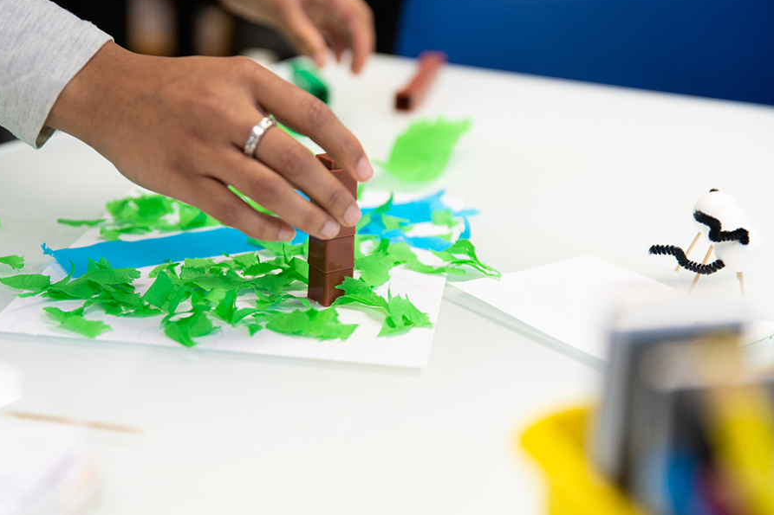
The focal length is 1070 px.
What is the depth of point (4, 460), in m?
0.45
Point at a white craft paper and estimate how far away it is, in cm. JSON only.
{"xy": [263, 341], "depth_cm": 58.0}
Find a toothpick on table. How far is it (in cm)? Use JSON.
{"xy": [72, 422], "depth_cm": 51.5}
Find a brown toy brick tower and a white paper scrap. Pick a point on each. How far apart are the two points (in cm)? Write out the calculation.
Brown toy brick tower: pixel (332, 250), depth ≈ 61.0 cm
White paper scrap: pixel (566, 299), depth ≈ 63.0 cm
Gap across the image ≈ 14.0 cm
Depth gap = 63.0 - 61.0 = 2.0 cm
Straight-line distance = √(gap across the image² + depth gap²) = √(14.0² + 2.0²) = 14.1 cm
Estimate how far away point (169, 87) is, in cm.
59.6
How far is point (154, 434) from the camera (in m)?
0.51
